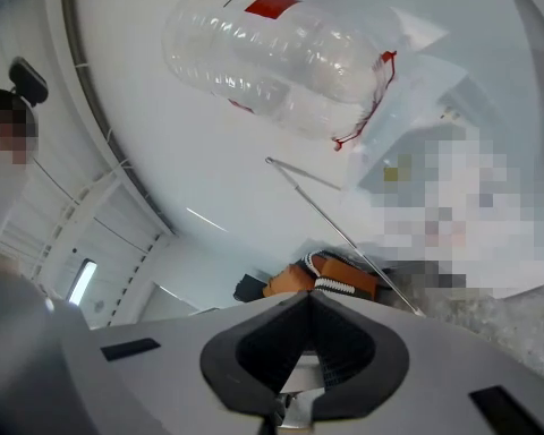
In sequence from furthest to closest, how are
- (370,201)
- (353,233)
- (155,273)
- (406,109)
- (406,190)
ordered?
(155,273), (353,233), (370,201), (406,190), (406,109)

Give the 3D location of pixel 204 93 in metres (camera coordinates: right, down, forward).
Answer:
(-0.277, -0.462, 0.564)

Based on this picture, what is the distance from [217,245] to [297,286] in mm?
1857

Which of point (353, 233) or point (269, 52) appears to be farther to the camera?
point (353, 233)

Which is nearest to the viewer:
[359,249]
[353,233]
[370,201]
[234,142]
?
[370,201]

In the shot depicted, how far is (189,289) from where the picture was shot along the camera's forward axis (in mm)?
3016

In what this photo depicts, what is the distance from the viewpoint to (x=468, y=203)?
17.3 centimetres

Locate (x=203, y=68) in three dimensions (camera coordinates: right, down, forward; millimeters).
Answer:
(-147, -281, 266)

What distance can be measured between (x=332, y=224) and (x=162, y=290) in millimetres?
3696

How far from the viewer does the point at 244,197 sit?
107.3 centimetres

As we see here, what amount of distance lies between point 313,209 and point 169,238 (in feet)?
11.169

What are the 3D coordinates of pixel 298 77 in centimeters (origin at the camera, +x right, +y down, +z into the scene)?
(3.5, -23.8, 23.8)

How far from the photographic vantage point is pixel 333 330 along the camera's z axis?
0.251 ft

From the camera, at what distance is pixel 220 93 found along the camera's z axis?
291mm

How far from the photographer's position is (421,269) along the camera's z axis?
0.793m

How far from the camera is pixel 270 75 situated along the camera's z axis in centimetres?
24.2

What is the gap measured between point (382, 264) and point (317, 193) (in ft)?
2.452

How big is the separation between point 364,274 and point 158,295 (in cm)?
368.0

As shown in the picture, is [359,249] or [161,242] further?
[161,242]

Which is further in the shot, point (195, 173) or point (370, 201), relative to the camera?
point (195, 173)

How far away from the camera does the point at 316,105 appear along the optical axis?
0.926 feet

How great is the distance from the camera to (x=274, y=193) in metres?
0.882

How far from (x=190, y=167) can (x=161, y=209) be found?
188.3 centimetres
